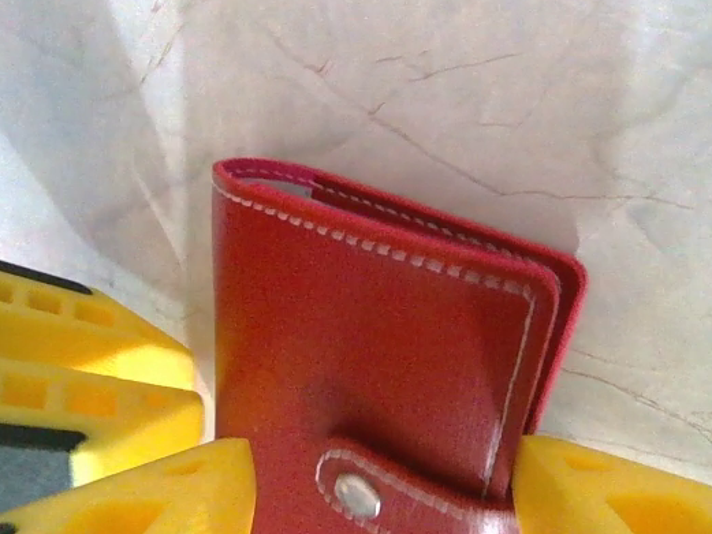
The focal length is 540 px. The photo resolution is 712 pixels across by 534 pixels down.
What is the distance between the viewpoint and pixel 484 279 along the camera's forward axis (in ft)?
0.270

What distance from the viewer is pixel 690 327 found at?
0.282ft

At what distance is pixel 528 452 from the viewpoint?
0.271 ft

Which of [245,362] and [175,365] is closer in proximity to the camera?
[245,362]

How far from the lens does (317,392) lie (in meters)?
0.106

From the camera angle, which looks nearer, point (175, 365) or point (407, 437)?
point (407, 437)

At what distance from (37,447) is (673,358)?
0.364 ft

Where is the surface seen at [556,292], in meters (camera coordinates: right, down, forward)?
(0.030, 0.004, 0.080)

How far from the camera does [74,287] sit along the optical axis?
0.150m

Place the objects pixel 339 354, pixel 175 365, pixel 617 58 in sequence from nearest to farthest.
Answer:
pixel 617 58, pixel 339 354, pixel 175 365

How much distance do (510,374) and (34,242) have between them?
0.594 feet

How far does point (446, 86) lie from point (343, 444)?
0.229 ft

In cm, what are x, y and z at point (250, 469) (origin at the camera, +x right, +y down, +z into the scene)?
(-1.8, 3.5, 9.3)

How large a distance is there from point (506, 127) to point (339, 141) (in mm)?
36

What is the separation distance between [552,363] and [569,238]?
0.023 meters

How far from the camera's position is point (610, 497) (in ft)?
0.223

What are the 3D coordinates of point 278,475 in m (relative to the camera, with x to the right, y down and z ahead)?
(-0.017, 0.047, 0.121)

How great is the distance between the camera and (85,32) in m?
0.145

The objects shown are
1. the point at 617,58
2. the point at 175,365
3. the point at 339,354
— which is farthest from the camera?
the point at 175,365

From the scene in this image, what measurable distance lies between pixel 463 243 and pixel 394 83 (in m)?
0.033

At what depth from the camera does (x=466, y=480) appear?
0.094 m

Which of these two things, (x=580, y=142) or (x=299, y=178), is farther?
(x=299, y=178)

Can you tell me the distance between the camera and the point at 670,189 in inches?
3.21
